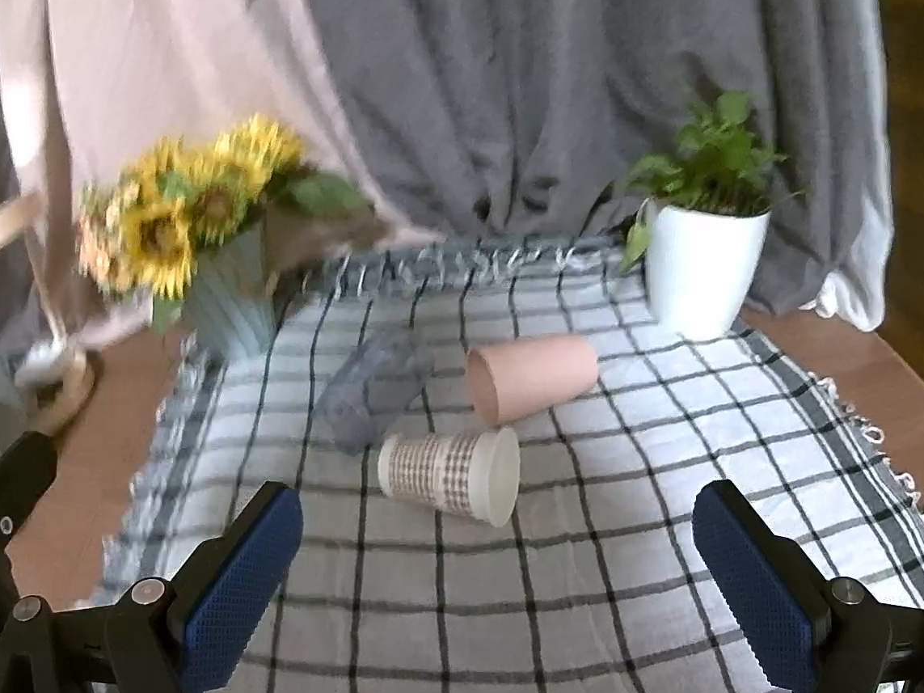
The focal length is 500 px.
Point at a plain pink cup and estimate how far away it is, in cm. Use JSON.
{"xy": [514, 379], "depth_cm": 42.2}
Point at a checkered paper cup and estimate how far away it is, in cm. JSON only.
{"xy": [470, 475], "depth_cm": 33.6}
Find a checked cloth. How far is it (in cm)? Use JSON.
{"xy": [433, 668], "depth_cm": 27.2}
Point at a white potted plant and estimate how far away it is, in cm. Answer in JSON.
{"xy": [698, 226], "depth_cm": 46.2}
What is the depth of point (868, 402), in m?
0.441
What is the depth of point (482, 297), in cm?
65.6
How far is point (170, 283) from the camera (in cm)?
40.6
